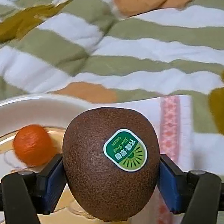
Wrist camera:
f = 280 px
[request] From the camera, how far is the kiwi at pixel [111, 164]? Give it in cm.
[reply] 12 centimetres.
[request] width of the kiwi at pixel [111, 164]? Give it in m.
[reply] 0.04 metres.
